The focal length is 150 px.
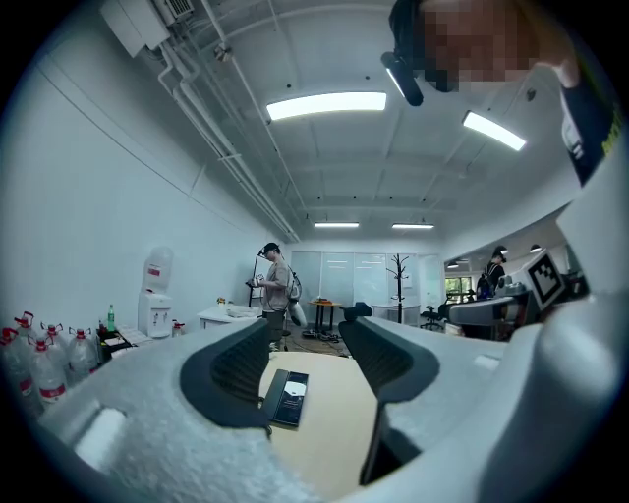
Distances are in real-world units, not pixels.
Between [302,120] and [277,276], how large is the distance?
258.9cm

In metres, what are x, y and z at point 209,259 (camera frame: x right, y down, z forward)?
(-1.633, 0.175, 2.050)

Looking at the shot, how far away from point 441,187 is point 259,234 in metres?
5.037

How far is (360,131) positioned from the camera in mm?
2218

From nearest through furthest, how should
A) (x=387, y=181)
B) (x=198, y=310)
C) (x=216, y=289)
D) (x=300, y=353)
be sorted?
(x=300, y=353)
(x=198, y=310)
(x=216, y=289)
(x=387, y=181)

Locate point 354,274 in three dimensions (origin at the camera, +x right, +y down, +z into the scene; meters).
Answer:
(1.296, 0.838, 4.671)

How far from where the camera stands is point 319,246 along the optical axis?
202.14 inches

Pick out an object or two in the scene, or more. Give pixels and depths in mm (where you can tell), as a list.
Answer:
- standing person (278, 295): 1782 mm
- water dispenser (157, 299)

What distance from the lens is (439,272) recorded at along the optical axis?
4.258 meters

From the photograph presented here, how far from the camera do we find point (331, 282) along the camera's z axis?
4.701 meters

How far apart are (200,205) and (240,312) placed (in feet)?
5.340

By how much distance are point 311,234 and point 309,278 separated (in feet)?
5.168

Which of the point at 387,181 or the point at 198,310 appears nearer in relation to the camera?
the point at 198,310

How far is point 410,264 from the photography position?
447.8 centimetres

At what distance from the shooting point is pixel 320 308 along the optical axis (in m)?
4.026

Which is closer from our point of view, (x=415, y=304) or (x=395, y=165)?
(x=395, y=165)

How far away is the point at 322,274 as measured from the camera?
189.79 inches

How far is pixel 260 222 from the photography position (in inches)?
143.57
